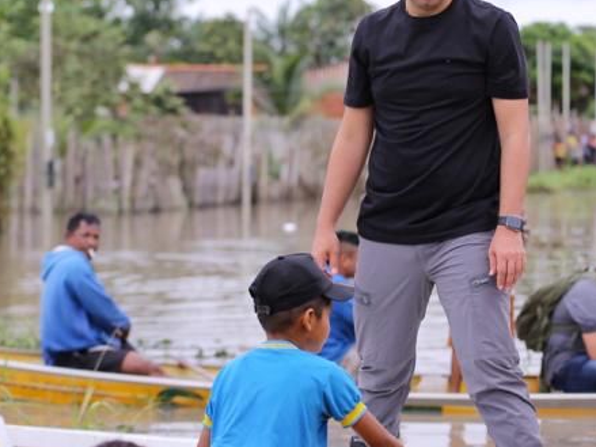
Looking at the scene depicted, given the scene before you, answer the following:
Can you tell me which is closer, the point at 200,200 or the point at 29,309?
the point at 29,309

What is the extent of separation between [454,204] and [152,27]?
52.7 meters

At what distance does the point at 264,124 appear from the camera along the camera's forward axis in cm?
4175

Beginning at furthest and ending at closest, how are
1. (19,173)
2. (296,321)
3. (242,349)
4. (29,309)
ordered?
(19,173)
(29,309)
(242,349)
(296,321)

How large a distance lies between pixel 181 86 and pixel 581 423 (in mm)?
43744

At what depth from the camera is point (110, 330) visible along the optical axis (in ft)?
37.3

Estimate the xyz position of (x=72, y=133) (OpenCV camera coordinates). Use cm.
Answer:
(-483, -193, 3537)

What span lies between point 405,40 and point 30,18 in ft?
136

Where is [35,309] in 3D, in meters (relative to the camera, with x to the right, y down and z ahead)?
(-2.98, 0.97, 18.85)

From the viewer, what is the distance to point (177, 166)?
38.0 meters

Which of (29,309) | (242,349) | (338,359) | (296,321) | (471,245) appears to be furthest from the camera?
(29,309)

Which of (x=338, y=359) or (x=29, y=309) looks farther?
(x=29, y=309)

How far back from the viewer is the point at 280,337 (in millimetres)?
4730

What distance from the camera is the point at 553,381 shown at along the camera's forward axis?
10481 mm

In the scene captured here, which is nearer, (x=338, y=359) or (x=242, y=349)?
(x=338, y=359)

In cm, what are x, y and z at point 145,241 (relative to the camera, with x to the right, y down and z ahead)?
(-271, 31, 2940)

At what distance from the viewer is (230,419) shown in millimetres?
4673

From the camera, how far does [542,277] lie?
2031 cm

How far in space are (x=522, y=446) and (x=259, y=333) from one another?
33.5ft

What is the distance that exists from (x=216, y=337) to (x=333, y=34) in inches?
1530

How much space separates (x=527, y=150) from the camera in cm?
569

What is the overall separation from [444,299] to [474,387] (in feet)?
1.07

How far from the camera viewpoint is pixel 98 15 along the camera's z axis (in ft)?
169
